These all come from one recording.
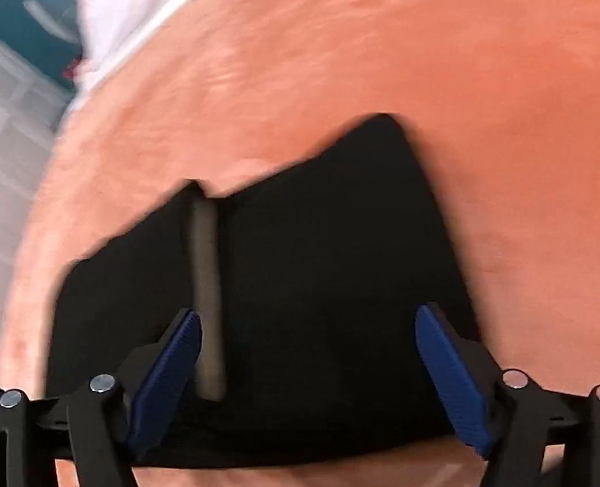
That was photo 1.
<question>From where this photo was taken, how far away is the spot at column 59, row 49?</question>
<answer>I'd estimate 169 centimetres.</answer>
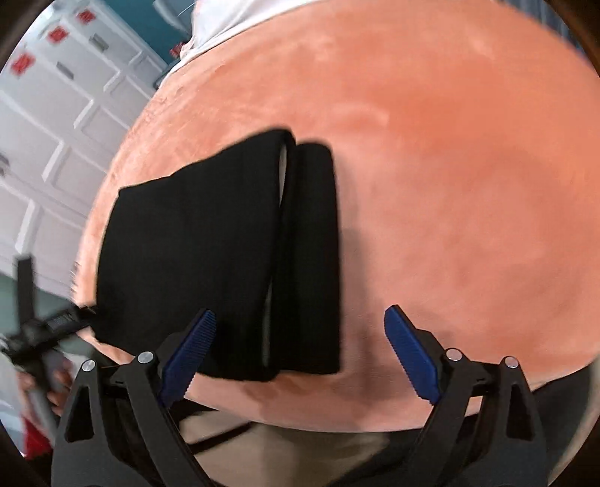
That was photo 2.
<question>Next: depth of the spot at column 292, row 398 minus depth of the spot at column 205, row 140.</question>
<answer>That's about -20 centimetres.</answer>
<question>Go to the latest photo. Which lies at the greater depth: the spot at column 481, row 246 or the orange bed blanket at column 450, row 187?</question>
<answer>The more distant is the orange bed blanket at column 450, row 187.</answer>
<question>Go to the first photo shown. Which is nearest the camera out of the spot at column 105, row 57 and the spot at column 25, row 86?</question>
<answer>The spot at column 105, row 57, I think.</answer>
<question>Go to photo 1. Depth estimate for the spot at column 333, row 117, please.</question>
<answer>Estimated at 29 centimetres.</answer>
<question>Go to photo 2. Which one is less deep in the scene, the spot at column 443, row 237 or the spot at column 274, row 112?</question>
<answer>The nearer one is the spot at column 443, row 237.</answer>
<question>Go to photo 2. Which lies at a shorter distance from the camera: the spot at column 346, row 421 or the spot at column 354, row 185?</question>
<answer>The spot at column 346, row 421, by the look of it.</answer>
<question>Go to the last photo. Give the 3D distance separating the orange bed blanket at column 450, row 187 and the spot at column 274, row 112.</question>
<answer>25 centimetres or so.</answer>
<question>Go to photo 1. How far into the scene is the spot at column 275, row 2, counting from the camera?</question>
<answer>Its depth is about 49 centimetres.</answer>
